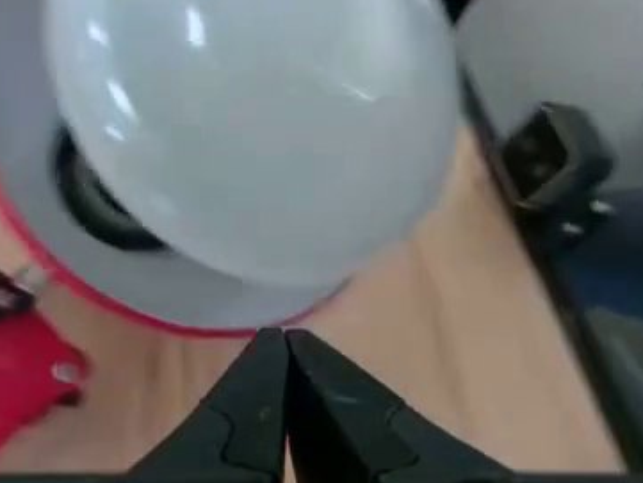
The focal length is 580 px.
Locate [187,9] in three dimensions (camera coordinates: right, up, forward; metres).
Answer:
(-0.028, 0.048, 0.116)

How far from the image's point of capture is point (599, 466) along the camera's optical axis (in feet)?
0.92

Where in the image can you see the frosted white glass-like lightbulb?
(246, 97)

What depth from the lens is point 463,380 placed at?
0.28m

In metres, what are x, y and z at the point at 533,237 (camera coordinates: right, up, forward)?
(0.114, 0.002, 0.338)

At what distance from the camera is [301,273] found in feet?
0.40

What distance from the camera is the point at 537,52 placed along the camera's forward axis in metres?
1.96

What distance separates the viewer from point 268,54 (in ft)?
0.41

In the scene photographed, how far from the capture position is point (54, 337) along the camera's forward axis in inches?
7.02

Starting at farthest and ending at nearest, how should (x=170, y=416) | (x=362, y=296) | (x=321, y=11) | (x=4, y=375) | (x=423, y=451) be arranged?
(x=362, y=296), (x=170, y=416), (x=4, y=375), (x=321, y=11), (x=423, y=451)

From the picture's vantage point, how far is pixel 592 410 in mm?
296

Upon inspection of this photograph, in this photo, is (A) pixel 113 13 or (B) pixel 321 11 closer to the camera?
(A) pixel 113 13

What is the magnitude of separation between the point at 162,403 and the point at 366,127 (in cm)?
14.4

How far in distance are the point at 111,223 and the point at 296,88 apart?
8.6 cm

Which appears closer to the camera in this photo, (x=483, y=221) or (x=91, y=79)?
(x=91, y=79)

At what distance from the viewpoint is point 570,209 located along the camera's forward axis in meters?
0.33

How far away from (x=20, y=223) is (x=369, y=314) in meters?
0.19

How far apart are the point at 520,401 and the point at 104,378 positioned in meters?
0.19
